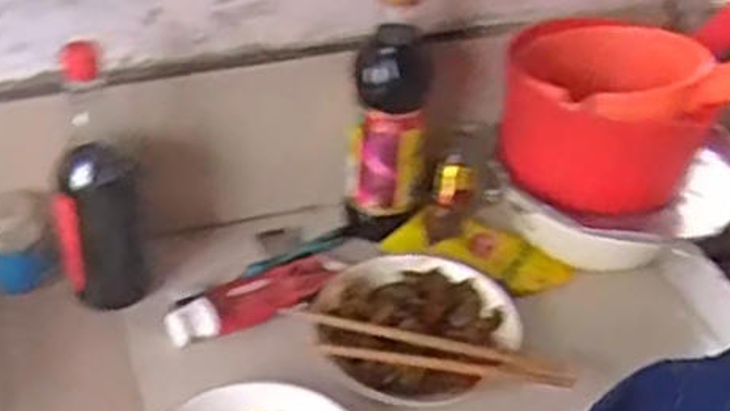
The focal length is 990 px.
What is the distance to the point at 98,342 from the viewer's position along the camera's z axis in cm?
83.1

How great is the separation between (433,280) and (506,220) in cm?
14.5

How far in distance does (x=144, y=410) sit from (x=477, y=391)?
0.27 m

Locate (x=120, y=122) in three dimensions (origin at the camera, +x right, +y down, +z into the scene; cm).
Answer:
(-20.0, -6.8, 81.2)

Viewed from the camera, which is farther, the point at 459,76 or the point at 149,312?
the point at 459,76

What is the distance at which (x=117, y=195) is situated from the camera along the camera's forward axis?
31.49 inches

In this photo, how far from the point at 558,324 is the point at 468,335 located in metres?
0.12

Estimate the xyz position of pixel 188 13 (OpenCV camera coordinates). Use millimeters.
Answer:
(-148, -162, 835)

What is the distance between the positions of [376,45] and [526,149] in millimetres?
179

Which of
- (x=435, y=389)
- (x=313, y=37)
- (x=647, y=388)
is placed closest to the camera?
(x=647, y=388)

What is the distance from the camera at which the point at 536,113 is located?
2.863ft

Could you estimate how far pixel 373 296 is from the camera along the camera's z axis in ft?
2.84

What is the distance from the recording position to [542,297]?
0.94 meters

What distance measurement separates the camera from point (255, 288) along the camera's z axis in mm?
886

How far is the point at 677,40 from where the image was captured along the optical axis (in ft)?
2.96

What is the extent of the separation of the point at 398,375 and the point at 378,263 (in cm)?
13.6

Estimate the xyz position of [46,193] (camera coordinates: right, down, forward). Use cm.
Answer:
(-27.0, -1.0, 84.1)

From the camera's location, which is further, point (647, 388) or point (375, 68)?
point (375, 68)

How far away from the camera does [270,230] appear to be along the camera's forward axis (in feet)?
3.24

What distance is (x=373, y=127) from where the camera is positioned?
89.0 cm

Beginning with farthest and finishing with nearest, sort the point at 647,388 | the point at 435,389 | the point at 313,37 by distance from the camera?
the point at 313,37 → the point at 435,389 → the point at 647,388

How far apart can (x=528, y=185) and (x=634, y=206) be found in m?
0.11
